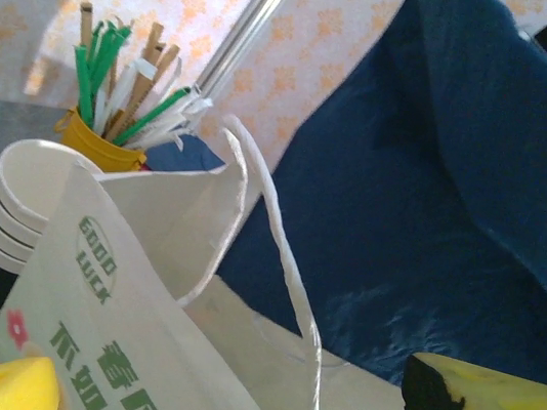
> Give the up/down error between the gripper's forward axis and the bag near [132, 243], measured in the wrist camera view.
Up: 0.1 cm
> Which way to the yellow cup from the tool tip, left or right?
Left
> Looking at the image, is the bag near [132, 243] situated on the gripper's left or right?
Left
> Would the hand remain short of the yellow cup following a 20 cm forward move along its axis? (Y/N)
Y
